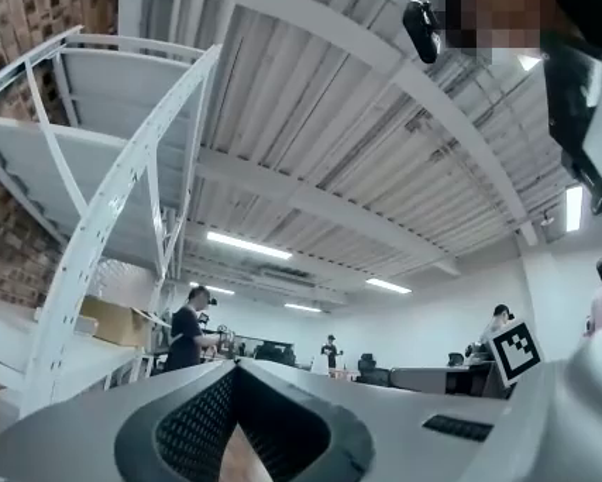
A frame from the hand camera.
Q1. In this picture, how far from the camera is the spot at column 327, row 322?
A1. ~560 centimeters

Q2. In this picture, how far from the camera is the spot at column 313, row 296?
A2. ~512 centimeters

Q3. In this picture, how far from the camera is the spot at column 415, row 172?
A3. ~239 centimeters

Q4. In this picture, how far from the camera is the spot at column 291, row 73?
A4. ~148 centimeters

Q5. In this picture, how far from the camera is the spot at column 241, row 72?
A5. ~144 centimeters

